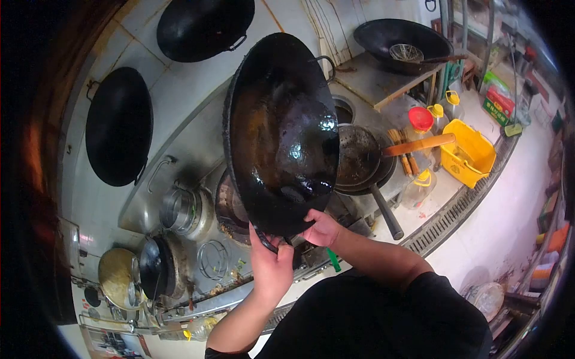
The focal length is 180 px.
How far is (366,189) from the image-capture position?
1.902 feet

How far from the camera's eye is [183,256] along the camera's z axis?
3.332 feet

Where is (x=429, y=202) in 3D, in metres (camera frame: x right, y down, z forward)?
(1.046, 0.194, 1.178)

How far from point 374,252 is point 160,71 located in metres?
1.185

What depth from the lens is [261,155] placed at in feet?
1.305

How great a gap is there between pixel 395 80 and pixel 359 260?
94.5 cm

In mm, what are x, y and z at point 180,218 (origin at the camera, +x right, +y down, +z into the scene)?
(-681, 236, 906)

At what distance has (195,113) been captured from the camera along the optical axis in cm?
89.7

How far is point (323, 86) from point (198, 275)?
3.924 feet

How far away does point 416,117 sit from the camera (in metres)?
0.990

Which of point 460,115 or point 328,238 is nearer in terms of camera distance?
point 328,238

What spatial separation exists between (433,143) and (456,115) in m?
1.089

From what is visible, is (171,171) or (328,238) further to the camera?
(171,171)

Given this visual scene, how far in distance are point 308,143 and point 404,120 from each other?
1284 millimetres

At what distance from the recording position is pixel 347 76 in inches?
40.28

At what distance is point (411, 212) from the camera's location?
123.5cm

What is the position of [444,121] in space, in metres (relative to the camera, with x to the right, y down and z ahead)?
(1.149, -0.445, 1.039)

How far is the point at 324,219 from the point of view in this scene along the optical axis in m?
0.445

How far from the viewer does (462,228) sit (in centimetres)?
92.6

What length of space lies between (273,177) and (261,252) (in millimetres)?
189
